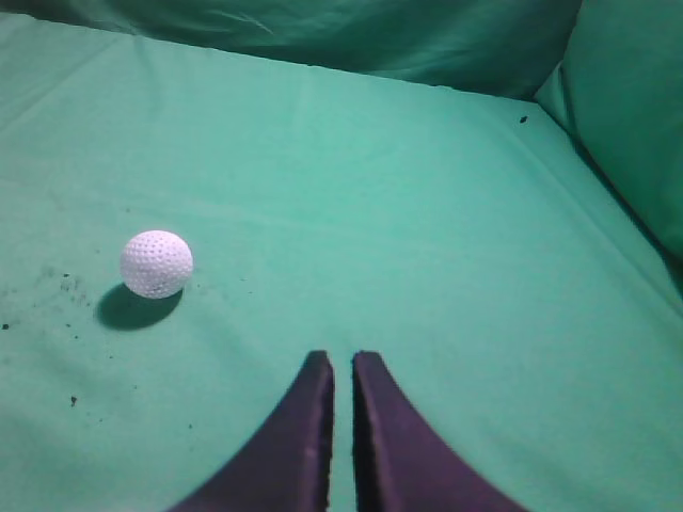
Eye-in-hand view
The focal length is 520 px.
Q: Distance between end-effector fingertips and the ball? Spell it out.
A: Nineteen centimetres.
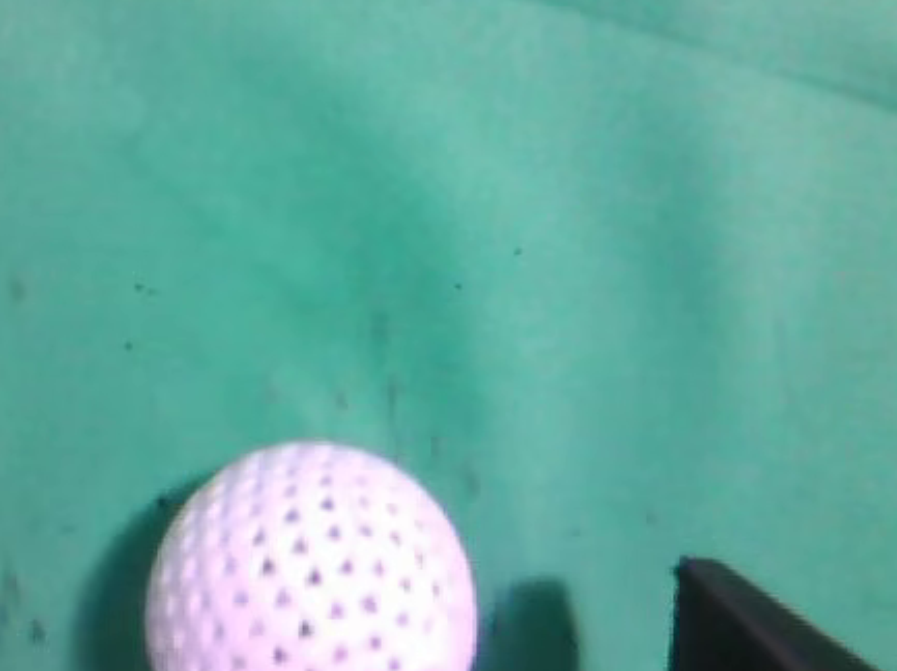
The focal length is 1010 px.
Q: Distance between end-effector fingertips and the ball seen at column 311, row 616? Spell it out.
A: One centimetre.
